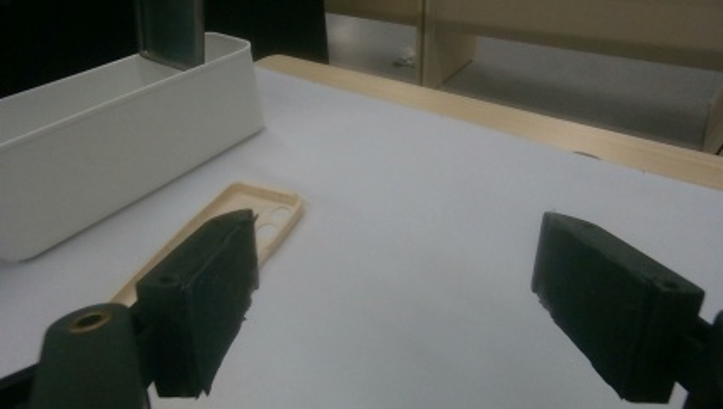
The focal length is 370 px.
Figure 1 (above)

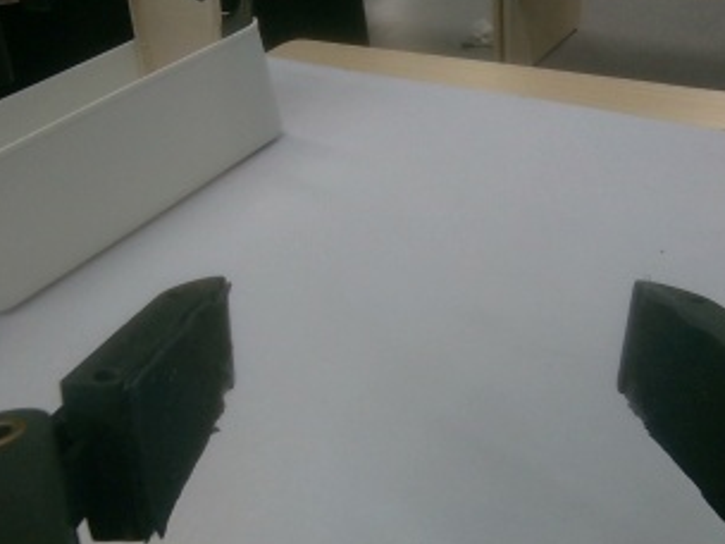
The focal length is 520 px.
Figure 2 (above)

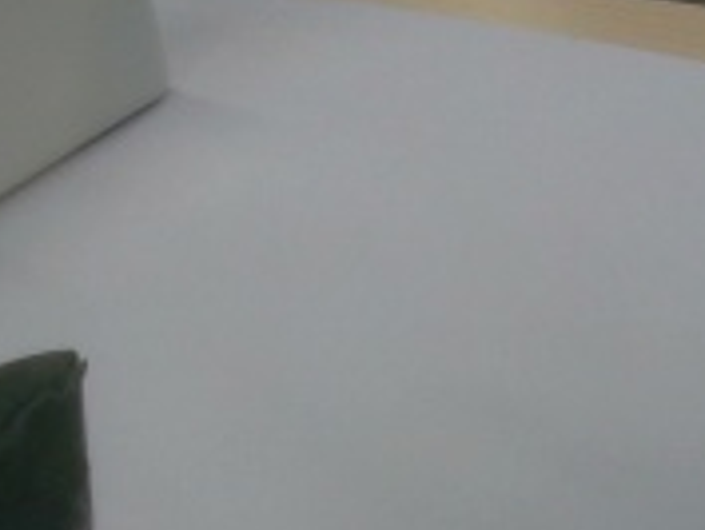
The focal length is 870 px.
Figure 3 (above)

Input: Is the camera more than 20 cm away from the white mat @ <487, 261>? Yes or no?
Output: yes
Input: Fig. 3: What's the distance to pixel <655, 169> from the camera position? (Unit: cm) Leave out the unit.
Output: 34.4
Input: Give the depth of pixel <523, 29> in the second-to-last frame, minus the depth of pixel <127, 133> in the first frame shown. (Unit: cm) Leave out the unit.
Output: 153.0
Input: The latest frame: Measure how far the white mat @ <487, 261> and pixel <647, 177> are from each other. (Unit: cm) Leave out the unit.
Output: 7.7
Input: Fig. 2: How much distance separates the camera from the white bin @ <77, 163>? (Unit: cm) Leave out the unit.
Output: 33.9
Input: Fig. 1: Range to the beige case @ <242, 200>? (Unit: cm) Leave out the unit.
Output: 33.7
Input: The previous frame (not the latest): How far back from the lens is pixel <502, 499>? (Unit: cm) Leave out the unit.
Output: 19.8
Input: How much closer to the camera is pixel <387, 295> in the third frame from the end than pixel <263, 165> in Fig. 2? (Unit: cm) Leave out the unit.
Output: 17.3
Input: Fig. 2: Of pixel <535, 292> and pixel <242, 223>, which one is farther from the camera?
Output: pixel <242, 223>
